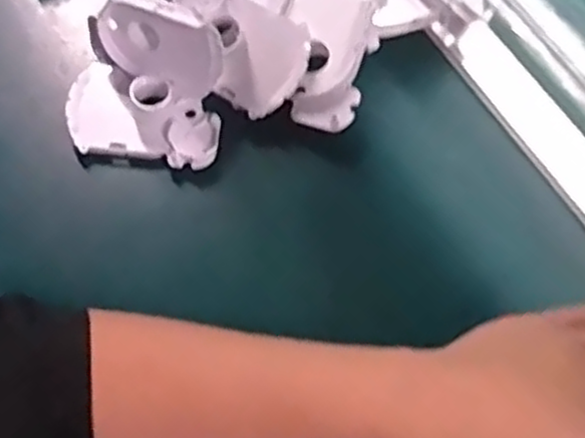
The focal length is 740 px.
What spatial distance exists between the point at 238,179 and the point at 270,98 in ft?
0.191

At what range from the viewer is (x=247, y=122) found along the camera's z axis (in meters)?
0.484

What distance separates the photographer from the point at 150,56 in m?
0.479

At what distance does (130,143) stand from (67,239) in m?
0.074

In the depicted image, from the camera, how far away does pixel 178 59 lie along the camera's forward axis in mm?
477

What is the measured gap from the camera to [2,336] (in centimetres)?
35.1

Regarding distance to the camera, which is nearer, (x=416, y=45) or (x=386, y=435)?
(x=386, y=435)

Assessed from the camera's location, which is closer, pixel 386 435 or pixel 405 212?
pixel 386 435

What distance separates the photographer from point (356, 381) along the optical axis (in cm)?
36.8

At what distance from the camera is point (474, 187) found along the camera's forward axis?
49.8cm

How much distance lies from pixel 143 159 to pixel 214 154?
0.152ft

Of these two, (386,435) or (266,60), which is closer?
(386,435)

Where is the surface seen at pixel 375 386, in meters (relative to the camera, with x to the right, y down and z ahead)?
(0.039, 0.079, 0.365)

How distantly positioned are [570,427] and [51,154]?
1.117 ft

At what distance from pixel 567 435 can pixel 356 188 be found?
19.8 cm

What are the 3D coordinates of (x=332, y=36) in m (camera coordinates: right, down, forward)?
(0.027, -0.123, 0.491)

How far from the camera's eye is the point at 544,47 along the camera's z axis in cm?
52.9

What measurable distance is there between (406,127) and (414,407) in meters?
0.206

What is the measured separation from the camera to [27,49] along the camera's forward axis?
50.5 centimetres

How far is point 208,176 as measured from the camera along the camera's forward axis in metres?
0.479

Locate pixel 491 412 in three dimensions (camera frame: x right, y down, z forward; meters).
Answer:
(0.089, 0.086, 0.349)
